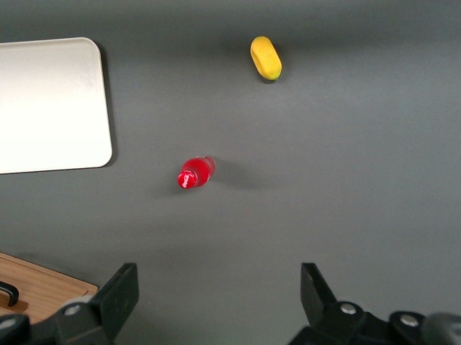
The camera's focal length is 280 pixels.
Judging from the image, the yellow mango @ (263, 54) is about 85 mm long.
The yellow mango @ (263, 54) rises 62 mm from the table.
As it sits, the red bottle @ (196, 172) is 161 mm tall.
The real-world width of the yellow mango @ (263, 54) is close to 48 mm.
